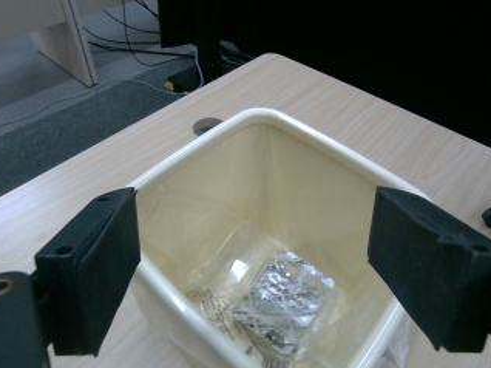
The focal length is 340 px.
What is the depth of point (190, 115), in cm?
49.5
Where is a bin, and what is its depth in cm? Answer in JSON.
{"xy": [263, 175], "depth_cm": 29.9}
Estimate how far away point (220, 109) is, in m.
0.51
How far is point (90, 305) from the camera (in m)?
0.07
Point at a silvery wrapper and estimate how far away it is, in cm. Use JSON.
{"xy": [278, 308], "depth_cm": 29.5}
